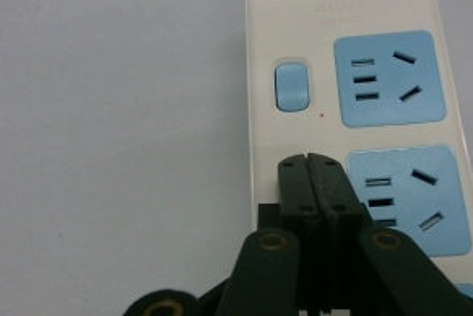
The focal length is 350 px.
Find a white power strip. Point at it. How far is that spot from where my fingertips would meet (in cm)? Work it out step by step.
Where the fingertips would meet: at (308, 183), depth ≈ 11.4 cm
White power strip: at (353, 98), depth ≈ 11.8 cm
Ahead = object depth - fingertip depth = 11.8 - 11.4 = 0.4 cm
Right of the fingertips ≈ 1.6 cm
Down from the fingertips ≈ -2.8 cm
Total distance = √(ahead² + right² + down²) = √(0.4² + 1.6² + (-2.8)²) = 3.2 cm
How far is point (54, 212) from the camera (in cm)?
14.7
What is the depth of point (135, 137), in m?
0.153
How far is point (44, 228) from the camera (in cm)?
14.5
